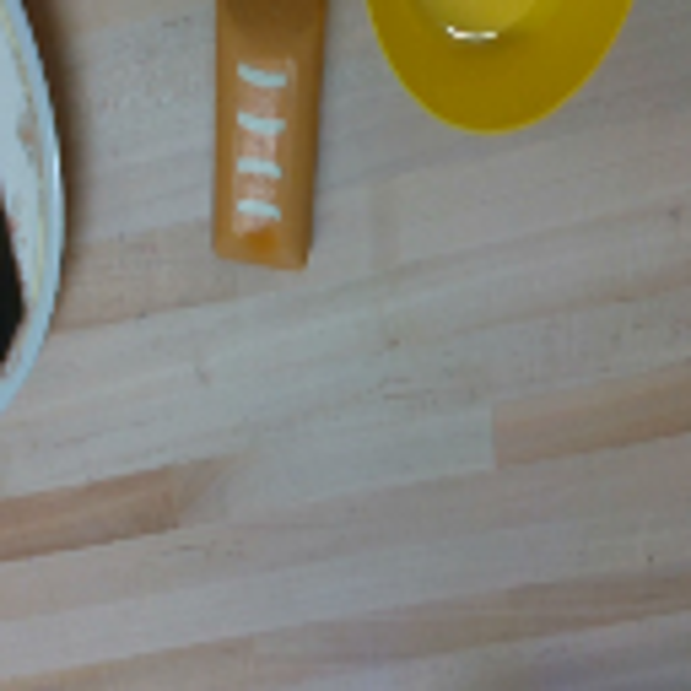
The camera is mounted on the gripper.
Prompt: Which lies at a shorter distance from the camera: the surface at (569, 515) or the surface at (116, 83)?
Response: surface at (116, 83)

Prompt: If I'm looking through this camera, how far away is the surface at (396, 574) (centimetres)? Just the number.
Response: 41.2

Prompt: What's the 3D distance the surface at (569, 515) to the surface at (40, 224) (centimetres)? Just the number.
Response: 31.7

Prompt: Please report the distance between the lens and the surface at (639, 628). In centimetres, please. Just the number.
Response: 42.3

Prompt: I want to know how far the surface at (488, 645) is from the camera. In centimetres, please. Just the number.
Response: 42.8

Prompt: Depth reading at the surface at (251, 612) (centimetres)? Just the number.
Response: 42.2

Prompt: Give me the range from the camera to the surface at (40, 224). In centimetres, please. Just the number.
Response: 34.1

